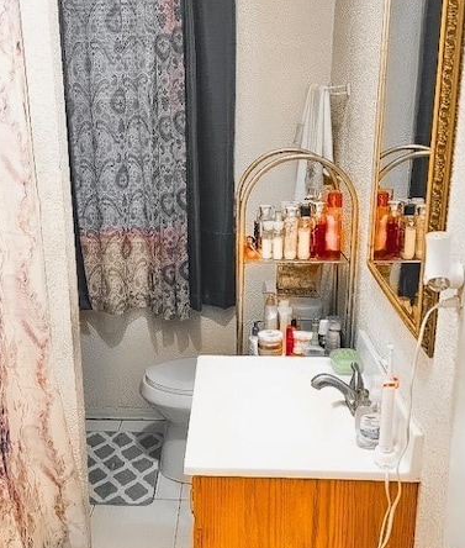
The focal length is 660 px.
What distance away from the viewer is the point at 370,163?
5.97ft

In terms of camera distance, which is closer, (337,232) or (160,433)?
(337,232)

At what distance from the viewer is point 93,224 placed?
2756mm

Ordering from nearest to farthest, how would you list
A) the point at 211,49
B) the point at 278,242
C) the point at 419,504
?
the point at 419,504 < the point at 278,242 < the point at 211,49

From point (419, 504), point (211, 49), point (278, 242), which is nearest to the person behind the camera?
point (419, 504)

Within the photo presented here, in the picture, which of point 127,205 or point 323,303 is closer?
point 323,303

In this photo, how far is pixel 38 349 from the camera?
5.83 feet

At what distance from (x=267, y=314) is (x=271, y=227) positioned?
0.95 feet

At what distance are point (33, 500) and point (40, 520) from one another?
82 millimetres

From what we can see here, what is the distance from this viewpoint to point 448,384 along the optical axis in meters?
1.11

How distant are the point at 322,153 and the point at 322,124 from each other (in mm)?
104

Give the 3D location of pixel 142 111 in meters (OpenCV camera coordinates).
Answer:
(-0.36, -0.65, 2.64)

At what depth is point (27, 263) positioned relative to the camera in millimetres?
1705

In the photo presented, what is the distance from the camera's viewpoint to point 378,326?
1704 millimetres

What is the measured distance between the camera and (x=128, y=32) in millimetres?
2566

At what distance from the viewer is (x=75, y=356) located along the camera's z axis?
200 cm

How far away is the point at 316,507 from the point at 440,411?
0.37 m

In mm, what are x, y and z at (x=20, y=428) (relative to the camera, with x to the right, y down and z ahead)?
(-553, 404, 1682)

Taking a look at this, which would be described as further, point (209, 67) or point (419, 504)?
point (209, 67)

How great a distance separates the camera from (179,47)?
2.57 m

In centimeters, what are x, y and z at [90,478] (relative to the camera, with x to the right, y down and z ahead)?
(-59, 85, 270)

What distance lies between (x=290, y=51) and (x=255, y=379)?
1450mm

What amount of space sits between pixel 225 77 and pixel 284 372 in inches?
52.0
